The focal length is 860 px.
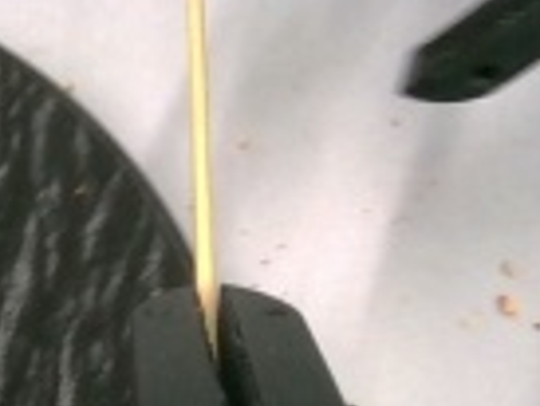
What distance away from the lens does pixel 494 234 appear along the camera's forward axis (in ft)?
0.58

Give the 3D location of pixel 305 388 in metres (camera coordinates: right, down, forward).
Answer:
(0.003, 0.018, 0.083)

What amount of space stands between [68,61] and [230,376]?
0.378 feet

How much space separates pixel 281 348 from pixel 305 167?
93 mm

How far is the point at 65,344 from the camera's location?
13.9cm

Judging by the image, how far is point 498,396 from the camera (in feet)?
0.53

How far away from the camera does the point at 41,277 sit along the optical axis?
0.472 feet

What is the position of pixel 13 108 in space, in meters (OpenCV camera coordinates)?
(-0.047, -0.017, 0.154)

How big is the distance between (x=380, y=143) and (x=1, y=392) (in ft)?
0.31

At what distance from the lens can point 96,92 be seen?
18.5 cm

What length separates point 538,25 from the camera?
0.414 ft

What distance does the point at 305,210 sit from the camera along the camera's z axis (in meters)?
0.18

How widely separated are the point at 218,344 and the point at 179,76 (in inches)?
3.89

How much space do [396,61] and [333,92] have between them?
0.054ft

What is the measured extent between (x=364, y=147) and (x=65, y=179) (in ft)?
0.22

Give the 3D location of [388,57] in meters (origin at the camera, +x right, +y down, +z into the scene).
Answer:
(0.024, -0.031, 0.198)

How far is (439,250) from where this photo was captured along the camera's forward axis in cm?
17.5

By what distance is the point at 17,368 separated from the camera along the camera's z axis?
0.14 m
